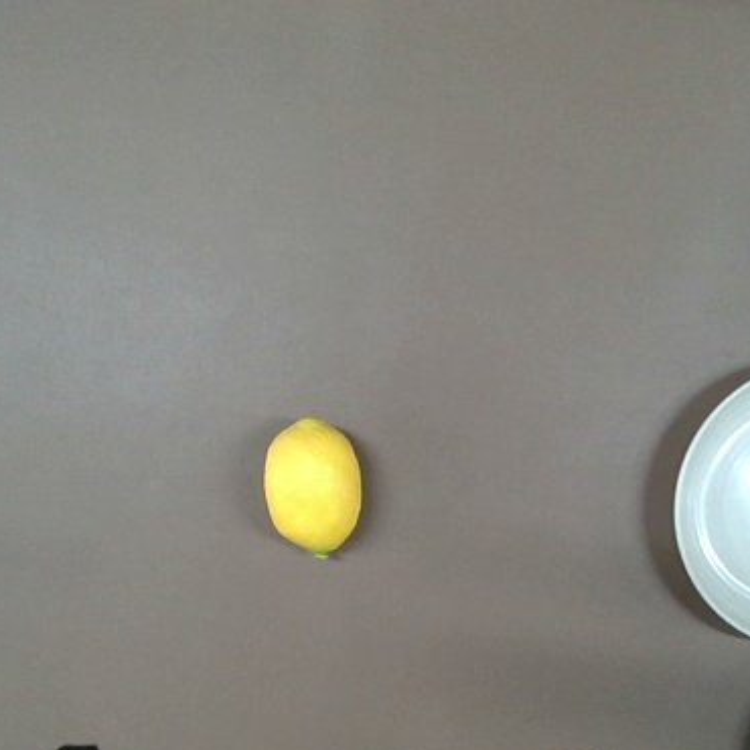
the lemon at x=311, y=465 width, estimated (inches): 2.4
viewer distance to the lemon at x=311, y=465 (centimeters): 48.9
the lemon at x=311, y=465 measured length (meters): 0.086
